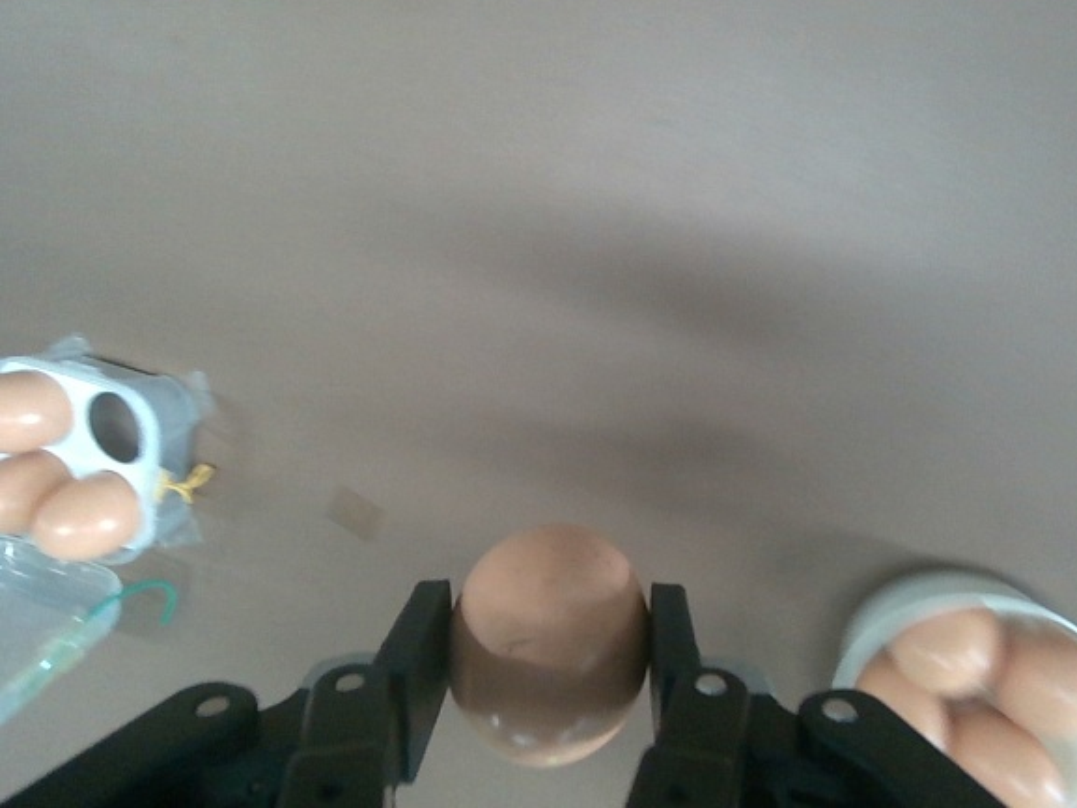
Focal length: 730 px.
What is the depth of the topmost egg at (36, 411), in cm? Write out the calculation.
Actual size ≈ 4.0 cm
Endpoints: (36, 372), (36, 448)
Size in the image = 448 − 372 = 76 px
Depth = focal length × actual size / size in the image = 730 × 4.0 / 76 = 38.4 cm
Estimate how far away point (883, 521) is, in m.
0.34
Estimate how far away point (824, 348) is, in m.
0.33
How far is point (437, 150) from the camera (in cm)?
34.6
